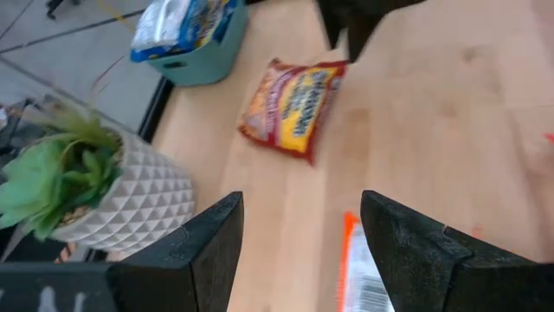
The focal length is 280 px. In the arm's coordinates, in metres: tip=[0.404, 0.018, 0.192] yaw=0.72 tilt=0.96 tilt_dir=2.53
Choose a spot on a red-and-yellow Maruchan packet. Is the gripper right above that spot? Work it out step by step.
Red-and-yellow Maruchan packet: at (283, 117)
Going straight down, the gripper lands at: (354, 279)
Error right in the image ≈ -0.056 m
Error up in the image ≈ 0.182 m
Image right, in the arm's axes = (cos(yaw), sin(yaw)) = (cos(0.72), sin(0.72)) = (0.752, 0.659)
Image up, in the arm's axes = (-sin(yaw), cos(yaw)) = (-0.659, 0.752)
Move = error right × image right + error up × image up = -0.056 × (0.752, 0.659) + 0.182 × (-0.659, 0.752) = (-0.162, 0.100) m
Goal = tip + move = (0.404, 0.018) + (-0.162, 0.100) = (0.242, 0.118) m
Length of the move = √((-0.162)² + 0.100²) = 0.190 m
Lined up (within 0.02 m)? 0.190 ≥ 0.02, so no
